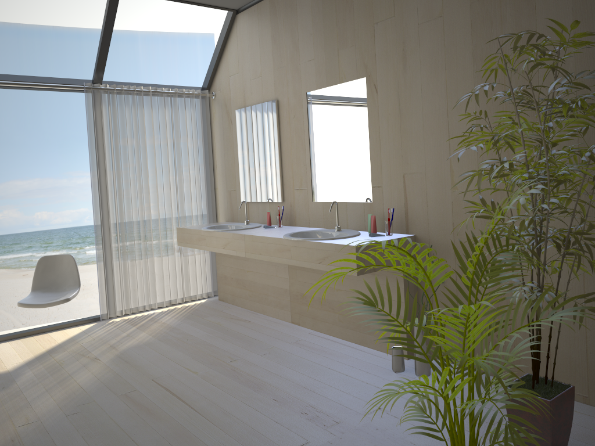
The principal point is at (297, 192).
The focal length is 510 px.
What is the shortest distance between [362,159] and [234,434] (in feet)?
6.46

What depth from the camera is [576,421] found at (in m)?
2.35

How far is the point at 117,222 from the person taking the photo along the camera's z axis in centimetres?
462

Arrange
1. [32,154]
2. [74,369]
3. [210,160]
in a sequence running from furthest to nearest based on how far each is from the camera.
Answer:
[32,154]
[210,160]
[74,369]

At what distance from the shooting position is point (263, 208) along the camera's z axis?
4.63 metres

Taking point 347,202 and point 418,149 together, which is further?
point 347,202

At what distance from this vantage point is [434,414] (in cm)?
250

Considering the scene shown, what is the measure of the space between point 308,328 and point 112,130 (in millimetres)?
2462

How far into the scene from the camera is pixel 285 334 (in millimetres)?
3904

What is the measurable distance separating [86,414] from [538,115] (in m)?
2.61

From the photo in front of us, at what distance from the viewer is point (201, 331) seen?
13.5ft

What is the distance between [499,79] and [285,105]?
6.33 ft

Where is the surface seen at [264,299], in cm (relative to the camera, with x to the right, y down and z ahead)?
(-29, 93, 448)

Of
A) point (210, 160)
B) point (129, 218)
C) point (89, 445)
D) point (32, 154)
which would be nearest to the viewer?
point (89, 445)

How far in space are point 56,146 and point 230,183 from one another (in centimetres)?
1042

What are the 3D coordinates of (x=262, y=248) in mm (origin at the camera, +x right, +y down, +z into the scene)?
(-255, 411, 3725)

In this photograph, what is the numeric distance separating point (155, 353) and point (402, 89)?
2476 mm

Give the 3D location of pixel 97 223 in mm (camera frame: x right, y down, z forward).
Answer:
(-1752, 278, 4503)

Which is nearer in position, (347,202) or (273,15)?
(347,202)

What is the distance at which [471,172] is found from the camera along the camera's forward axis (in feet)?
6.87

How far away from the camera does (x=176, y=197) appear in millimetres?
4935

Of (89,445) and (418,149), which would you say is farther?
(418,149)

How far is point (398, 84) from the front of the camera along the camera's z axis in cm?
331
